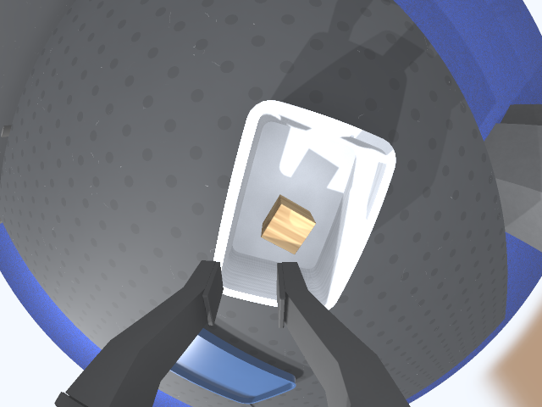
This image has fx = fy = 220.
Compared with the fingertips, the bin @ x=310, y=183 sits off to the side by 0.045 m to the right.
The gripper-frame move from the fingertips to the cube is 0.024 m to the right, 0.013 m up and 0.044 m forward.
Measured left/right from the fingertips, the tray @ x=230, y=370 sits 0.046 m to the left.
Measured at the fingertips, my distance to the point at x=486, y=207 is 0.300 m.
Of the point at x=166, y=276 and the point at x=92, y=114, the one with less distance to the fingertips is the point at x=166, y=276.
The forward distance from the fingertips along the tool axis to the tray @ x=230, y=370 is 0.072 m.
